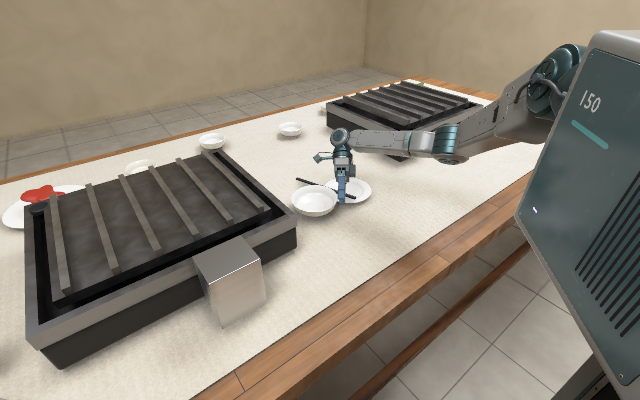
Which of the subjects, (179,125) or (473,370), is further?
(179,125)

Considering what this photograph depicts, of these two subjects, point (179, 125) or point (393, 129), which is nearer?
point (393, 129)

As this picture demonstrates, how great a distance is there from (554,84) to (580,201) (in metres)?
0.176

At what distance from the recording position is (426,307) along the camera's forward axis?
170.6cm

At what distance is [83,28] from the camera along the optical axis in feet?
11.269

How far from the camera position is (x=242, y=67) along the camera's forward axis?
4.691 metres

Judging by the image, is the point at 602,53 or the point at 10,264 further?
the point at 10,264

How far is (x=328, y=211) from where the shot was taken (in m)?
1.059

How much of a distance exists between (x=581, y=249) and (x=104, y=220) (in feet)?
3.215

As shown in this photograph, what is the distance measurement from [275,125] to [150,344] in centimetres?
126.3

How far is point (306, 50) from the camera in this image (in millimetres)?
5208

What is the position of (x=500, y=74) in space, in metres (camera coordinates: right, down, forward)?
(2.402, -1.670, 4.230)

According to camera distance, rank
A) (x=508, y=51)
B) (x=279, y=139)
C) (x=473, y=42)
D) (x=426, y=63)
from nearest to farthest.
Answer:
(x=279, y=139)
(x=508, y=51)
(x=473, y=42)
(x=426, y=63)

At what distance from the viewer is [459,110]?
1647 millimetres

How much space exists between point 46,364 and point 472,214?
4.026ft

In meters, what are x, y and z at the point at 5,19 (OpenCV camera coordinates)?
(-3.033, -1.741, 3.065)

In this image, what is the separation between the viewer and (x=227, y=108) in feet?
13.892

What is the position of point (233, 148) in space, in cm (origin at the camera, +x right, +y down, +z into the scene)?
(-41.1, -24.4, 150.9)

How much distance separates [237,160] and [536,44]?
13.622 feet

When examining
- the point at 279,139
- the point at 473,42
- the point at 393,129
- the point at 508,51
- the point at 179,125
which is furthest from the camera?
the point at 473,42

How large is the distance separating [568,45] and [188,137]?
1547 millimetres

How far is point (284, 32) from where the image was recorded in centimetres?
483.7

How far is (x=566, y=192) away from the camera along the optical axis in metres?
0.380
